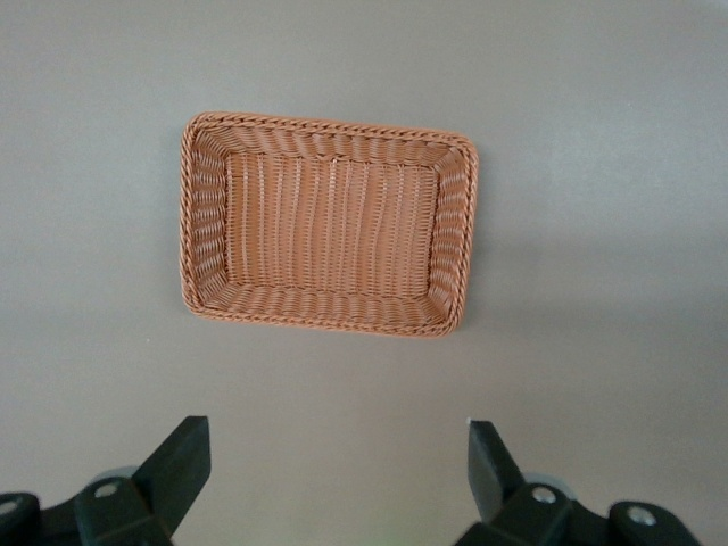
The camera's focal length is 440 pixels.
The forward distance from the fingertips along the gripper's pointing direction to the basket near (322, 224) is 42.0 cm.
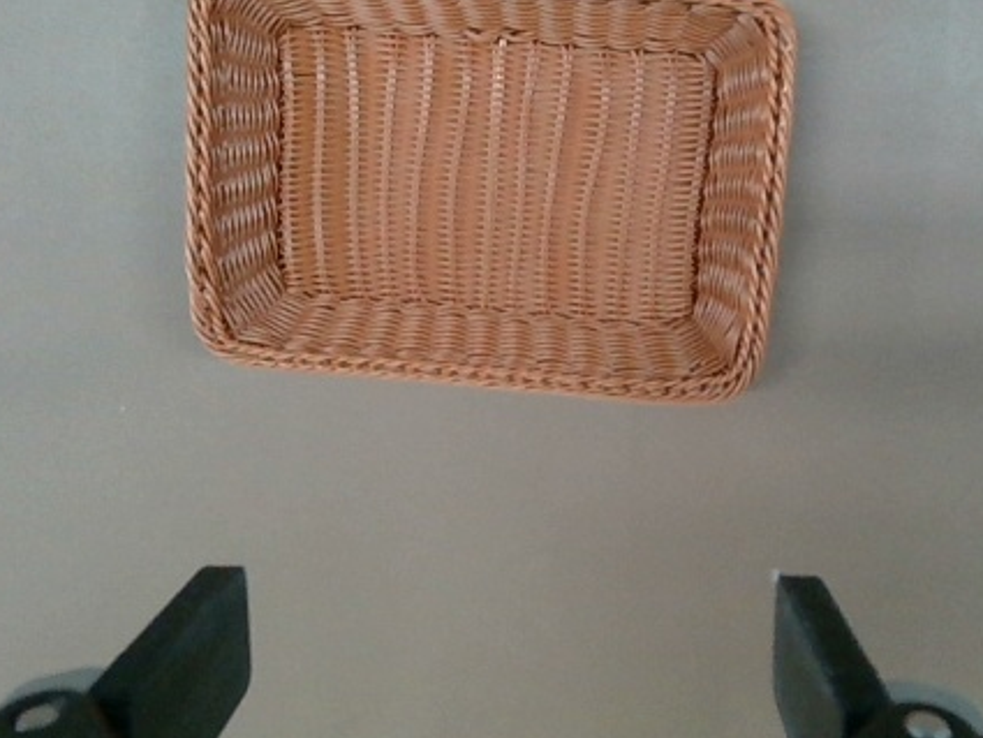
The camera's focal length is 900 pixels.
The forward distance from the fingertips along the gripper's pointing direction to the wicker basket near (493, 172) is 41.8 cm.
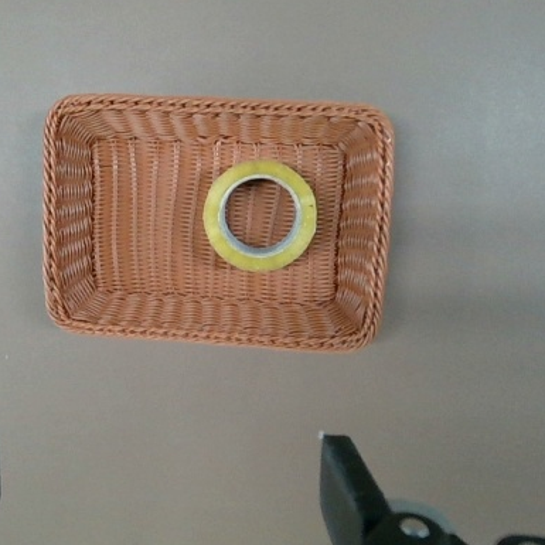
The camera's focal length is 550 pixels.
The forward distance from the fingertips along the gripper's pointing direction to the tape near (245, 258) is 40.1 cm.
